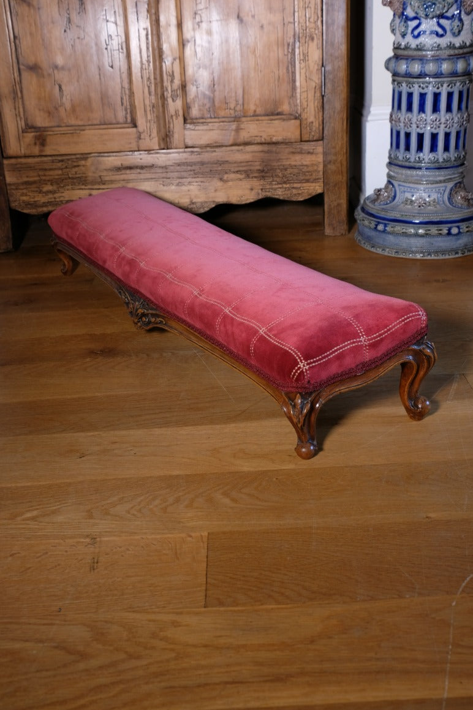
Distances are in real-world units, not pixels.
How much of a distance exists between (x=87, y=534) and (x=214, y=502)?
0.26 metres

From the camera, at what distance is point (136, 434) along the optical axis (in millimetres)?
1814

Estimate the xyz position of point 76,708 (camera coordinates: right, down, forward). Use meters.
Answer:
(-0.23, 0.51, 1.09)

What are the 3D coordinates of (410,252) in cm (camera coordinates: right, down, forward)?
(67, -40, 292)

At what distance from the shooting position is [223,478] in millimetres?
1630

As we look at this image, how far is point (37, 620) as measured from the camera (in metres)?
1.26

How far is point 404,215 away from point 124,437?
1.60 m

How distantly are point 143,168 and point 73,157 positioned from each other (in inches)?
11.3

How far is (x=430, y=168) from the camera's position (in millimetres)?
2863

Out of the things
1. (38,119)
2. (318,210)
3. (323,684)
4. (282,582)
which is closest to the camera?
(323,684)

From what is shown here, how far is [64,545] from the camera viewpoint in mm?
1445

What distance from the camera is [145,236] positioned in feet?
7.54

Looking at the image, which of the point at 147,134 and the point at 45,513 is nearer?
the point at 45,513

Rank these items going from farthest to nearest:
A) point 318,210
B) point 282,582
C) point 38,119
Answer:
1. point 318,210
2. point 38,119
3. point 282,582

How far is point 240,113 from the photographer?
3.04 meters

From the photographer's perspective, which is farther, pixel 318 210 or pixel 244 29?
pixel 318 210

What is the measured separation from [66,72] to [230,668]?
2521 mm

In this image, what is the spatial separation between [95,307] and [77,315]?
0.08m

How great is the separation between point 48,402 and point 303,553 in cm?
89

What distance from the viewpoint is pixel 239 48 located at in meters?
2.96

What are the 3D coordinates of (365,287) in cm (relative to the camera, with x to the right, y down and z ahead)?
(45, -24, 263)

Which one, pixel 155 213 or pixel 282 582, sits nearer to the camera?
pixel 282 582

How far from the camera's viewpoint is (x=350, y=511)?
150 centimetres
